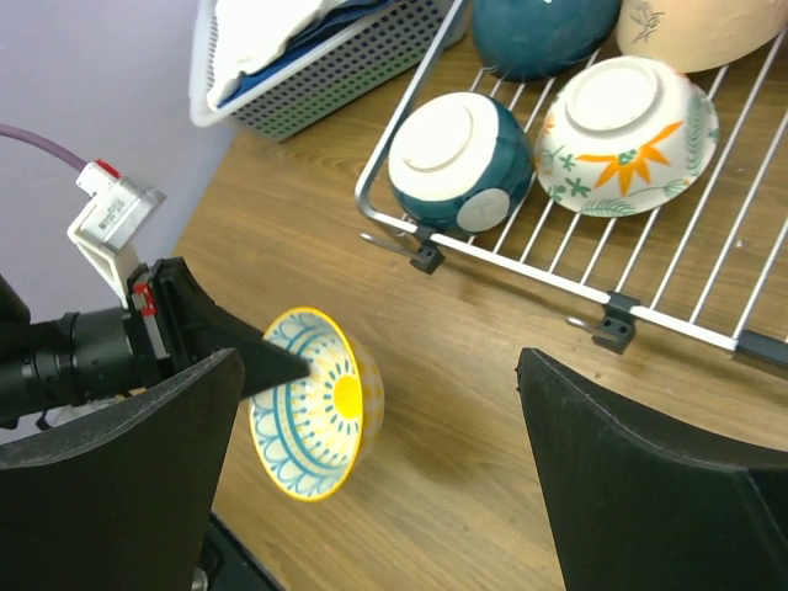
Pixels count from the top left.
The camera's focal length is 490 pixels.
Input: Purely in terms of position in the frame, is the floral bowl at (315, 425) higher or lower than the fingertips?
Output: Lower
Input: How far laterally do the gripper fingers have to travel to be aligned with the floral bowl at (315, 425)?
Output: Left by 53 mm
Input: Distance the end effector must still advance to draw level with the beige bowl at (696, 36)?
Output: 255 mm
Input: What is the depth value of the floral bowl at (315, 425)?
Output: 356 mm
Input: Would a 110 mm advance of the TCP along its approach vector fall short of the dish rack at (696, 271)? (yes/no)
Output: Yes
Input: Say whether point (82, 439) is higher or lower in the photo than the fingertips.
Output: Lower
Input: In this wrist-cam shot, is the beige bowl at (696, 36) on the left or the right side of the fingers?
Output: Right
